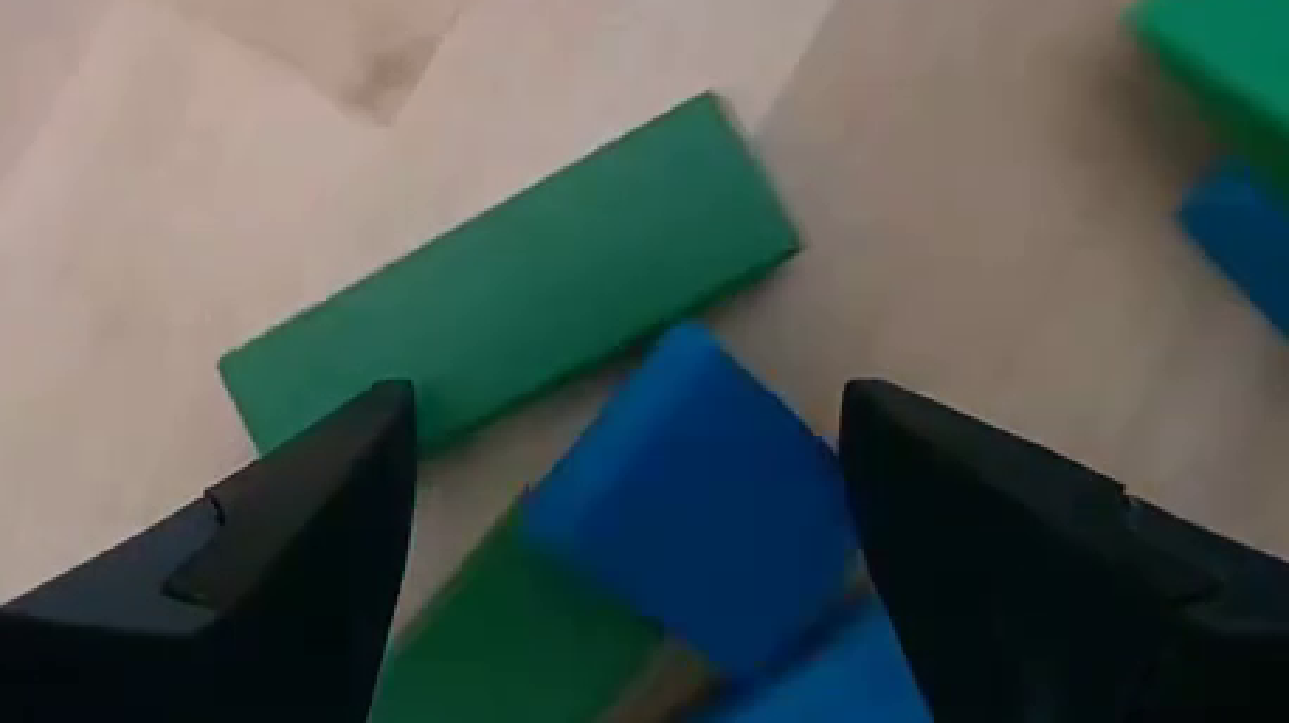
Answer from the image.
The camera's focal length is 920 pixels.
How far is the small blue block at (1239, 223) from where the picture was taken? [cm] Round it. ~12 centimeters.
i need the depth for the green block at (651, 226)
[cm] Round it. ~12 centimeters.
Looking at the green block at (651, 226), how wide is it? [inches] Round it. ~1 inch.
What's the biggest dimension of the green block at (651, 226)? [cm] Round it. ~7 centimeters.
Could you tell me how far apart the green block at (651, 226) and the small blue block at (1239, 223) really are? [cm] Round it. ~8 centimeters.
